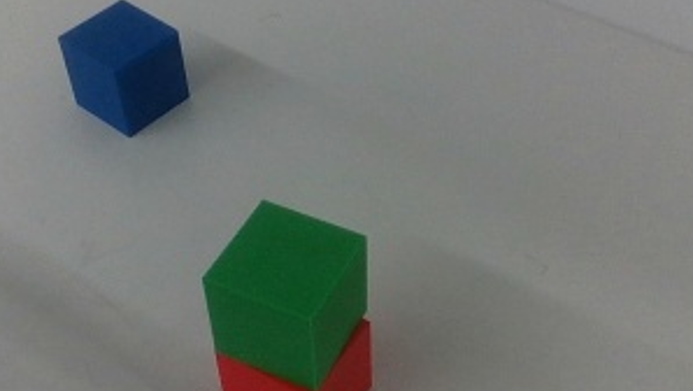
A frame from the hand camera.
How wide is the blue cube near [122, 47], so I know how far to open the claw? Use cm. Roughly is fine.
7 cm
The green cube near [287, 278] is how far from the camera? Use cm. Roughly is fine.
42 cm
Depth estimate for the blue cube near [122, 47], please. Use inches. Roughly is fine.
23 in
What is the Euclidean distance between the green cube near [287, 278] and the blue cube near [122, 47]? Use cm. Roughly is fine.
24 cm
